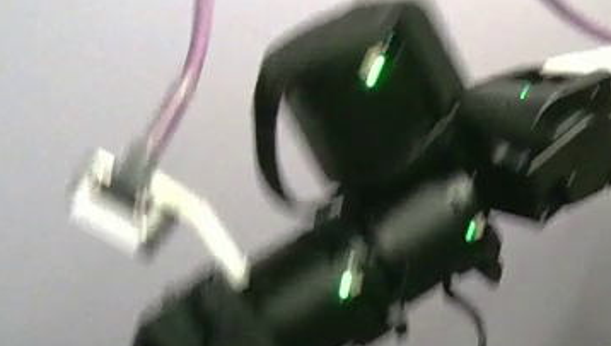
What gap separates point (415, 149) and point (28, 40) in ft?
1.857

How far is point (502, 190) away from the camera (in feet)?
1.061

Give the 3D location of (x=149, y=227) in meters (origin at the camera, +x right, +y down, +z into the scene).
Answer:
(-0.059, 0.022, 0.305)

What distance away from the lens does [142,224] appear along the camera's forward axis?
0.993ft

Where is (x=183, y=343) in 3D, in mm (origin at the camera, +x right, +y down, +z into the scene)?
(-42, 61, 271)

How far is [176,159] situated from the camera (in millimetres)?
773

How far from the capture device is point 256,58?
2.399 ft

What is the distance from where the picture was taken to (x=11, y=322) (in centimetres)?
85.9

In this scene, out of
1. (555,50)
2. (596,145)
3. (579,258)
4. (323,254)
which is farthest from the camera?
(579,258)

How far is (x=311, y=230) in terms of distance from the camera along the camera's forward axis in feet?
1.023

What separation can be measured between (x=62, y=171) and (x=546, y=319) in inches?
20.39

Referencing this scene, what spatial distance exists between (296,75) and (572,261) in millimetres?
546

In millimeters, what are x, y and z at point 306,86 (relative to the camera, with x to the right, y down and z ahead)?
(1, -32, 285)

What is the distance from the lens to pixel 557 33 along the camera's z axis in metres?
0.672

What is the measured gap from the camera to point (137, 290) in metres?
0.822

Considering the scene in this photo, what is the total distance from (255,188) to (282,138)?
62mm

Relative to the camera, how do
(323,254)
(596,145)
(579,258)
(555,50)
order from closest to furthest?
(323,254) < (596,145) < (555,50) < (579,258)

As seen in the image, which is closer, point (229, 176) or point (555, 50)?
point (555, 50)

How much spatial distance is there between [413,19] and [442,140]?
50 mm

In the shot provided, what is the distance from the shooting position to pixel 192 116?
0.758 m

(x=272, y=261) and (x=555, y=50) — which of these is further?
(x=555, y=50)

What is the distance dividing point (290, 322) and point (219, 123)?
0.484 metres
